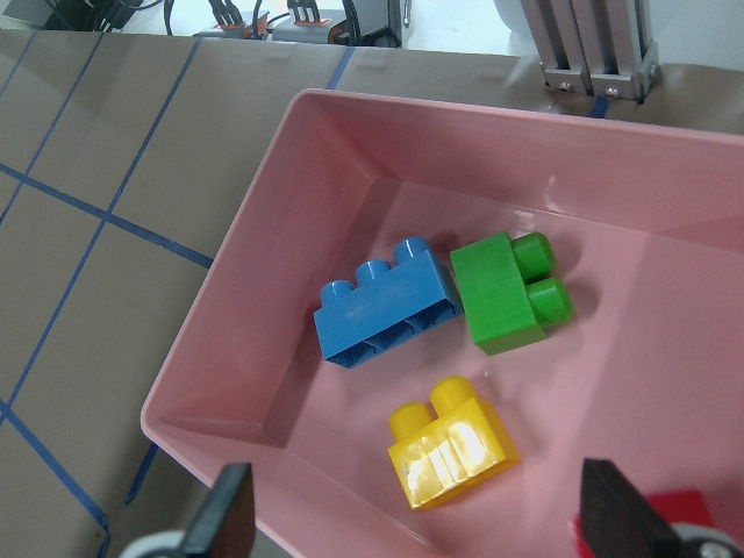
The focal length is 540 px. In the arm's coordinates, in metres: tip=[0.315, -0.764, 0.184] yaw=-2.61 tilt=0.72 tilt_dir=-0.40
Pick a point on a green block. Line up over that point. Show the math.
Green block: at (513, 301)
Going straight down, the gripper lands at: (547, 501)
Gap right in the picture ≈ 0.006 m, ignoring height (the point only appears left of the landing spot because of the viewpoint)
Gap up in the picture ≈ 0.105 m
Picture right, in the arm's axes = (cos(yaw), sin(yaw)) = (cos(-2.61), sin(-2.61)) = (-0.862, -0.507)
Picture up, in the arm's axes = (-sin(yaw), cos(yaw)) = (0.507, -0.862)
Move = gap right * picture right + gap up * picture up = 0.006 * (-0.862, -0.507) + 0.105 * (0.507, -0.862) = (0.048, -0.094) m
Target = tip + move = (0.315, -0.764) + (0.048, -0.094) = (0.363, -0.858) m
Distance to move = sqrt(0.048^2 + (-0.094)^2) = 0.106 m
Lined up already (within 0.02 m)? 0.106 >= 0.02, so no
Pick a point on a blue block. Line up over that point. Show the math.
Blue block: at (396, 302)
Going straight down, the gripper lands at: (547, 501)
Gap right in the picture ≈ -0.068 m
Gap up in the picture ≈ 0.120 m
Picture right, in the arm's axes = (cos(yaw), sin(yaw)) = (cos(-2.61), sin(-2.61)) = (-0.862, -0.507)
Picture up, in the arm's axes = (-sin(yaw), cos(yaw)) = (0.507, -0.862)
Move = gap right * picture right + gap up * picture up = -0.068 * (-0.862, -0.507) + 0.120 * (0.507, -0.862) = (0.119, -0.069) m
Target = tip + move = (0.315, -0.764) + (0.119, -0.069) = (0.434, -0.833) m
Distance to move = sqrt(0.119^2 + (-0.069)^2) = 0.138 m
Lined up already (within 0.02 m)? 0.138 >= 0.02, so no
